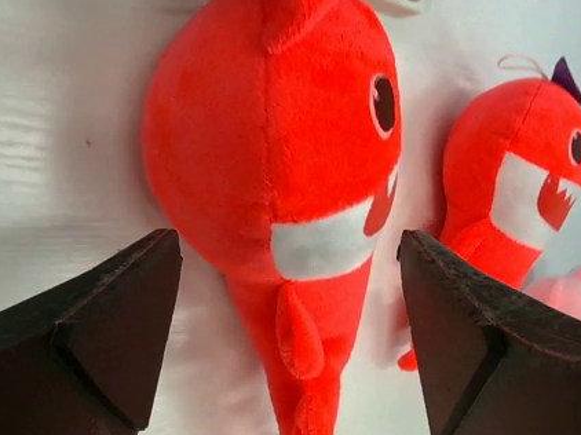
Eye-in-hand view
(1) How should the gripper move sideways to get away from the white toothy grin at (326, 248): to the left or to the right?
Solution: left
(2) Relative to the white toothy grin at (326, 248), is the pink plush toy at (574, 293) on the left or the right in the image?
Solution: right
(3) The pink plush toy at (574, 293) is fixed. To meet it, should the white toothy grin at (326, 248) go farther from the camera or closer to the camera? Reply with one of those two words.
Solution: farther
